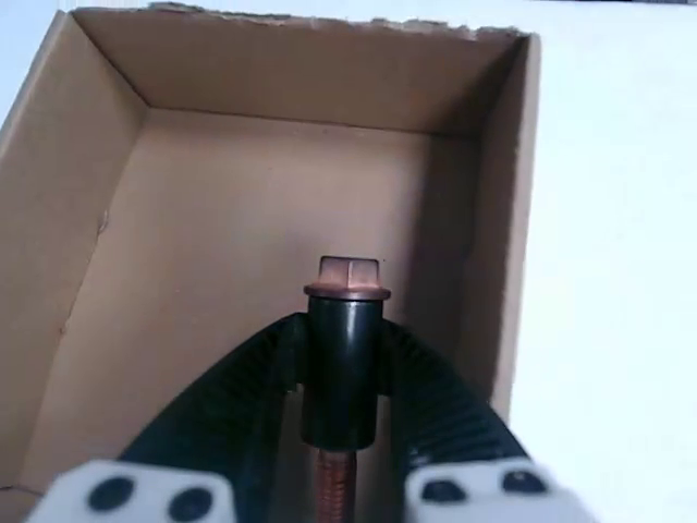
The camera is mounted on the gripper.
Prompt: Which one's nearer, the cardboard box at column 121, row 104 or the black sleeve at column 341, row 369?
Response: the black sleeve

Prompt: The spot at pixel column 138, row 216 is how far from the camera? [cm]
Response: 19.3 centimeters

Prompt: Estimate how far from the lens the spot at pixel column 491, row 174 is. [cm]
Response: 16.3 centimeters

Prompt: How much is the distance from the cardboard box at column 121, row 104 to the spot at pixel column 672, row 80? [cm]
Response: 21.0 centimeters

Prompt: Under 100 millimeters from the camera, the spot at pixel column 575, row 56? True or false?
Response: false

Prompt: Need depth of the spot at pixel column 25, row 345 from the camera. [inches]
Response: 6.5 inches

